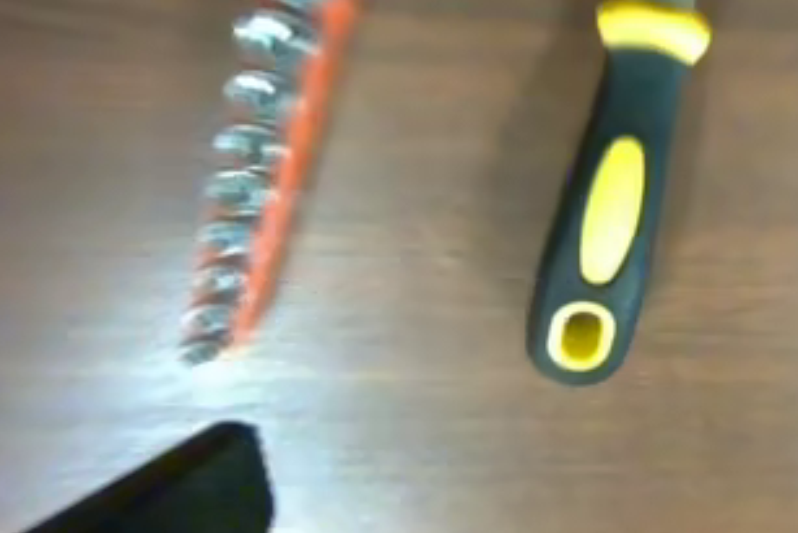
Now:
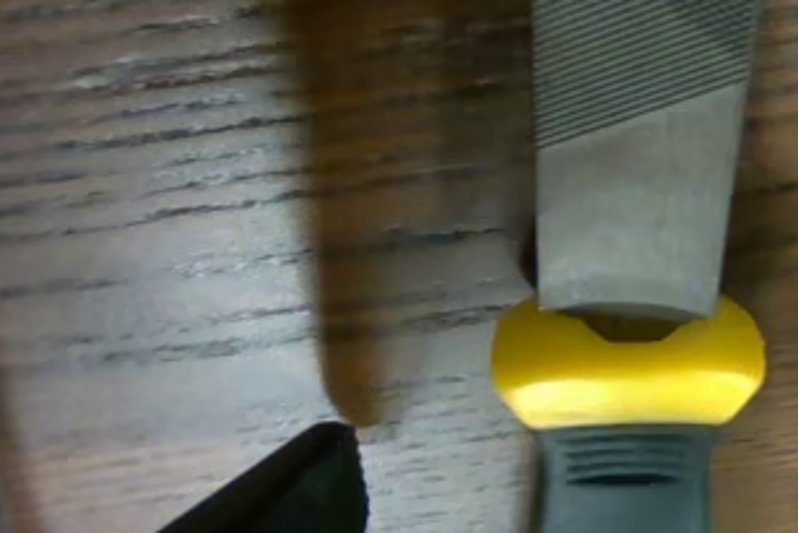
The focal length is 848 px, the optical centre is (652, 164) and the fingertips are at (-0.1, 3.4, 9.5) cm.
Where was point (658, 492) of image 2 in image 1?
[655, 92]
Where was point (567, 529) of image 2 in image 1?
[618, 104]
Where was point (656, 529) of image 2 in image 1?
[650, 112]
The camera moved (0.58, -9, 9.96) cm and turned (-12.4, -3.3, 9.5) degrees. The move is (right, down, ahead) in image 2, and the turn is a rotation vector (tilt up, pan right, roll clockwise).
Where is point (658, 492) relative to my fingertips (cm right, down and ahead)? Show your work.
Match in image 1: (655, 92)
Lens distortion: small
With the camera's turn undone = (655, 92) rotated by (12.4, 3.3, -9.5) degrees = (677, -102)
Parallax in y = -102 − 492 = -594 px
Pixels from centre = -102 − 164 = -266 px
Depth = (focal length × move down − pixels from centre × move ahead) ÷ parallax = (848 × (-9) − (-266) × 9.96) ÷ (-594) = (-7632 − (-2649.36)) ÷ (-594) = -4982.64 ÷ (-594) = 8.4 cm
Right of the camera = (x − centre x) × depth ÷ focal length = (658 − 652) × 8.4 ÷ 848 = 0.1 cm
Down from the camera = (y − centre y) × depth ÷ focal length = (492 − 164) × 8.4 ÷ 848 = 3.2 cm
From the fingertips = (right, down, depth) − fingertips = (0.1, 3.2, 8.4) − (-0.1, 3.4, 9.5) = (0.2, -0.2, -1.1) cm
Between the fingers? yes
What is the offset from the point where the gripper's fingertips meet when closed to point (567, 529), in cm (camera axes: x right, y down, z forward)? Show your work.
Match in image 1: (618, 104)
Lens distortion: small
With the camera's turn undone = (618, 104) rotated by (12.4, 3.3, -9.5) degrees = (641, -83)
Parallax in y = -83 − 529 = -612 px
Pixels from centre = -83 − 164 = -247 px
Depth = (focal length × move down − pixels from centre × move ahead) ÷ parallax = (848 × (-9) − (-247) × 9.96) ÷ (-612) = (-7632 − (-2460.12)) ÷ (-612) = -5171.88 ÷ (-612) = 8.5 cm
Right of the camera = (x − centre x) × depth ÷ focal length = (567 − 652) × 8.5 ÷ 848 = -0.9 cm
Down from the camera = (y − centre y) × depth ÷ focal length = (529 − 164) × 8.5 ÷ 848 = 3.7 cm
From the fingertips = (right, down, depth) − fingertips = (-0.9, 3.7, 8.5) − (-0.1, 3.4, 9.5) = (-0.8, 0.3, -1.0) cm
Between the fingers? yes
